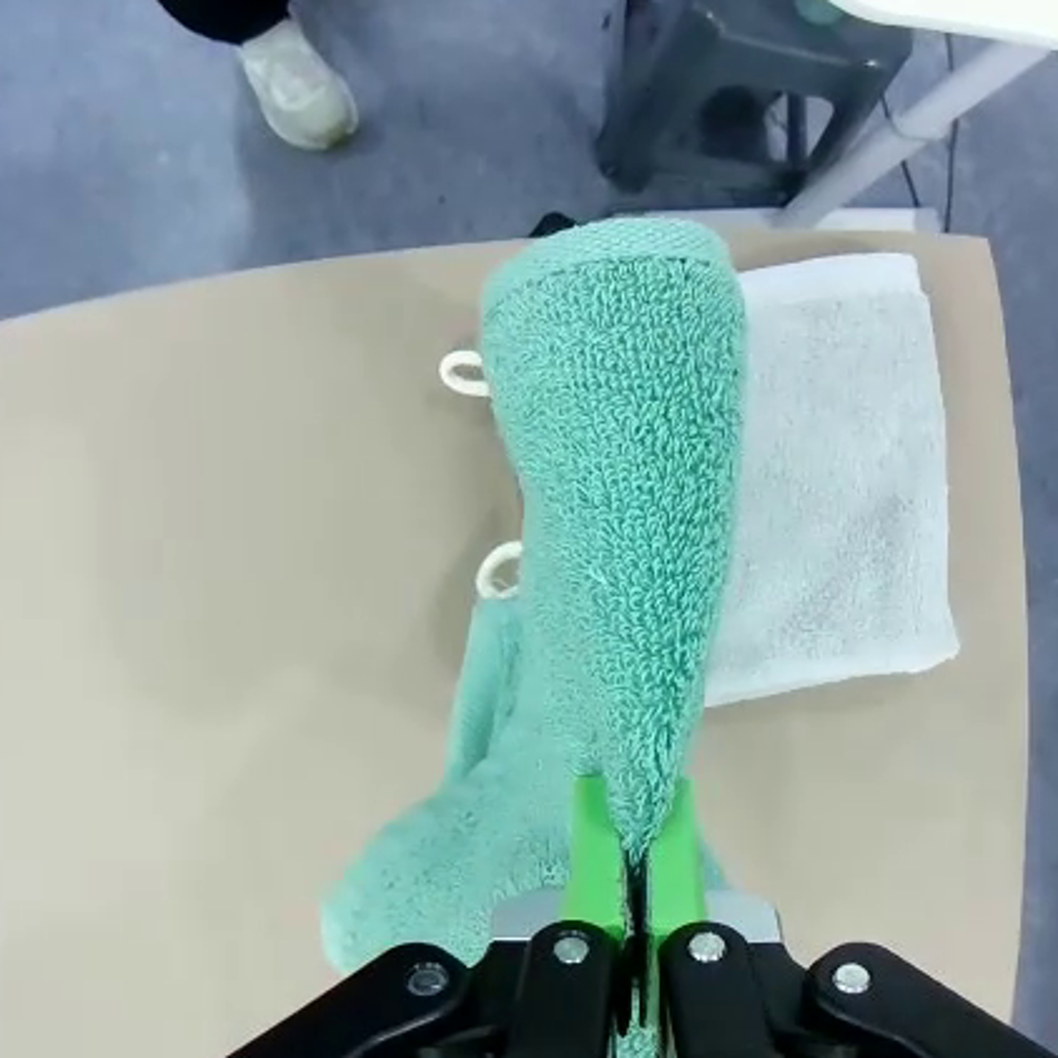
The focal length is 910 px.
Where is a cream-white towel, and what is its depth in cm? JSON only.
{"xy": [836, 597], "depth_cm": 40.1}
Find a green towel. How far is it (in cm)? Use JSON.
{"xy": [612, 327], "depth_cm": 13.2}
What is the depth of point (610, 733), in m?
0.136
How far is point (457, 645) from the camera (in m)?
0.389
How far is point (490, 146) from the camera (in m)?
1.185
